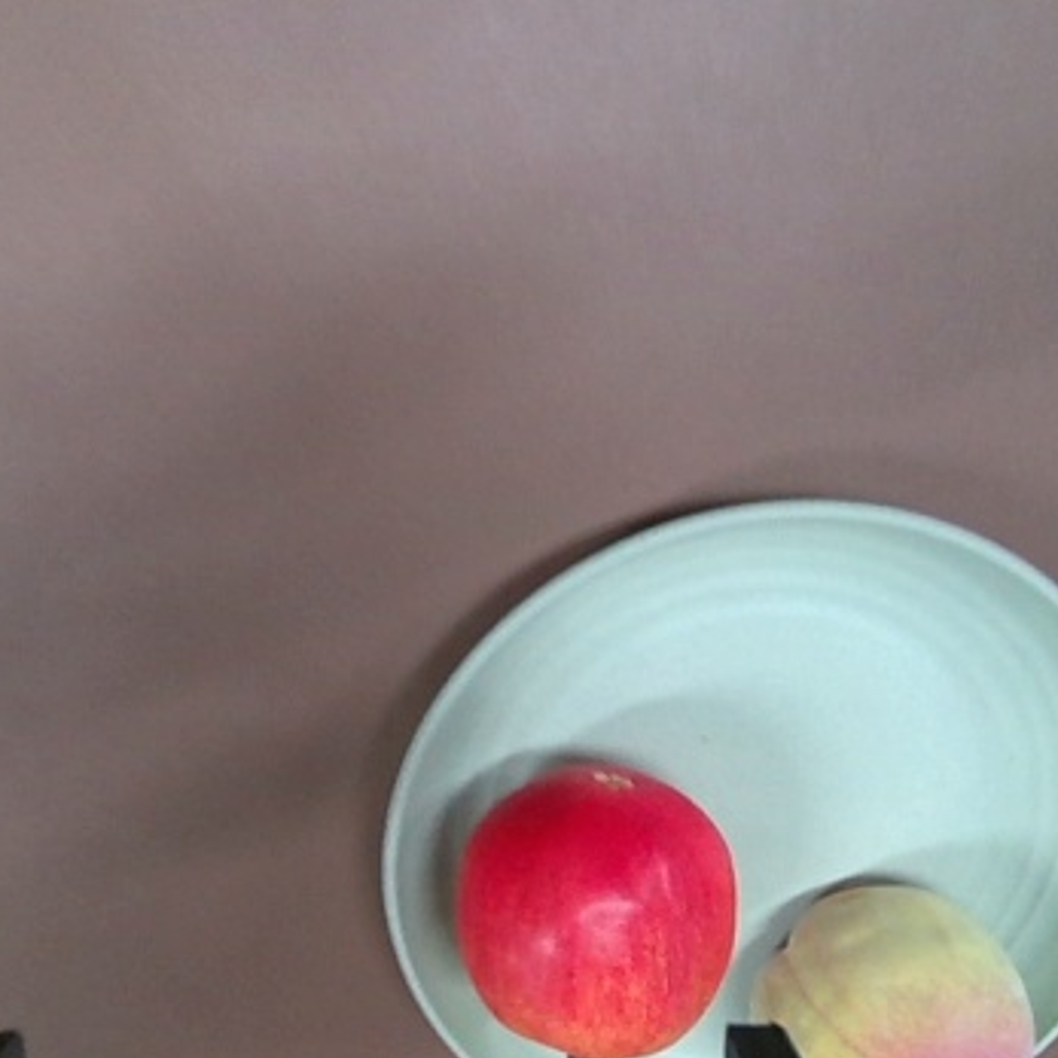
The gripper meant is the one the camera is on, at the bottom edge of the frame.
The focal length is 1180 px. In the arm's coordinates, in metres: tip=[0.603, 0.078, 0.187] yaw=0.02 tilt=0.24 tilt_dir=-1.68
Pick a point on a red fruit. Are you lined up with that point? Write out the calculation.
Red fruit: at (596, 910)
Going straight down, the gripper lands at: (430, 603)
Offset right in the image: about 0.043 m
Offset up in the image: about -0.057 m
Image right, in the arm's axes = (cos(yaw), sin(yaw)) = (cos(0.02), sin(0.02)) = (1.000, 0.020)
Image up, in the arm's axes = (-sin(yaw), cos(yaw)) = (-0.020, 1.000)
Move = offset right * image right + offset up * image up = 0.043 * (1.000, 0.020) + (-0.057) * (-0.020, 1.000) = (0.044, -0.056) m
Target = tip + move = (0.603, 0.078) + (0.044, -0.056) = (0.647, 0.022) m
Distance to move = sqrt(0.044^2 + (-0.056)^2) = 0.071 m
Lined up (within 0.02 m)? 0.071 >= 0.02, so no
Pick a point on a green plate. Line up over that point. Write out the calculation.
Green plate: at (843, 660)
Going straight down, the gripper lands at: (430, 603)
Offset right in the image: about 0.117 m
Offset up in the image: about -0.016 m
Image right, in the arm's axes = (cos(yaw), sin(yaw)) = (cos(0.02), sin(0.02)) = (1.000, 0.020)
Image up, in the arm's axes = (-sin(yaw), cos(yaw)) = (-0.020, 1.000)
Move = offset right * image right + offset up * image up = 0.117 * (1.000, 0.020) + (-0.016) * (-0.020, 1.000) = (0.117, -0.014) m
Target = tip + move = (0.603, 0.078) + (0.117, -0.014) = (0.720, 0.064) m
Distance to move = sqrt(0.117^2 + (-0.014)^2) = 0.118 m
Lined up already (within 0.02 m)? 0.118 >= 0.02, so no
